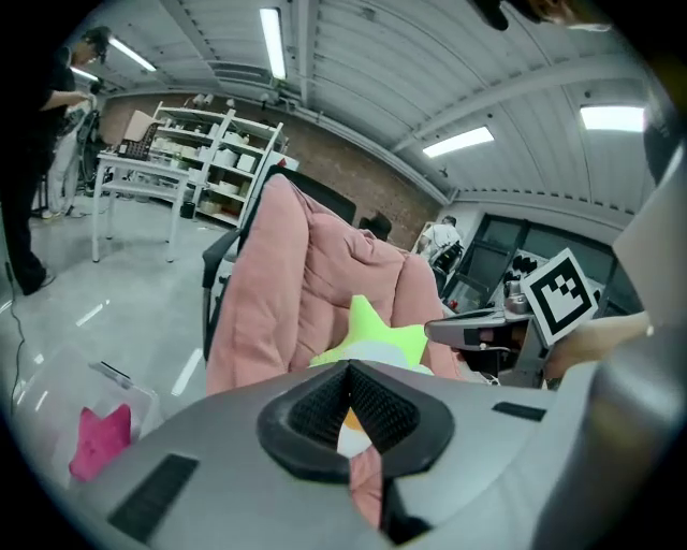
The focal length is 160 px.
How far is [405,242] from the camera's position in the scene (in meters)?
3.81

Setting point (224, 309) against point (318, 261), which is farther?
point (318, 261)

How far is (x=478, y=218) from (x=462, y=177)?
892 millimetres

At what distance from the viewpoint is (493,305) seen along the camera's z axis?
2.21m

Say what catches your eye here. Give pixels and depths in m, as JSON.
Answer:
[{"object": "green star", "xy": [376, 329], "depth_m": 0.386}]

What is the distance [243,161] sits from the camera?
79.79 inches

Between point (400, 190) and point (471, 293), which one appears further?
point (400, 190)

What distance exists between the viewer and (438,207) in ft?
11.87

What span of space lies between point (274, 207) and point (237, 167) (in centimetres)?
297.2

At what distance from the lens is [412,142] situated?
2.11 metres

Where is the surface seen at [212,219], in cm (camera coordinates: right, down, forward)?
(-256.3, -112.0, 245.5)

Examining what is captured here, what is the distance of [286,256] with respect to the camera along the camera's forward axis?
0.856ft

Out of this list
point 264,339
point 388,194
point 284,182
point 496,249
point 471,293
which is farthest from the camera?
point 388,194

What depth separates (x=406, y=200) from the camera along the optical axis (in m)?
3.41

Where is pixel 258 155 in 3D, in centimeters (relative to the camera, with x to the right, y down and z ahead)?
(-148.1, -206.2, 211.8)

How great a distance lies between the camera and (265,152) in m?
2.03

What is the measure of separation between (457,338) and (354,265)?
0.30 m

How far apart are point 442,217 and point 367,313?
4.12 meters
